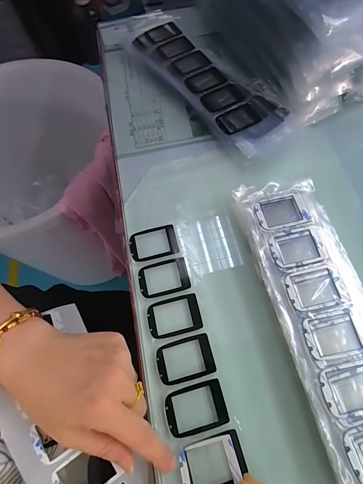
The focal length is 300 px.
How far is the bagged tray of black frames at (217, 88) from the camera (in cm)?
42.0
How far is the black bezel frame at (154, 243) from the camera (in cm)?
32.7
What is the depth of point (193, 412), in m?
0.256
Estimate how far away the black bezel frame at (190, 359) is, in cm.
27.5
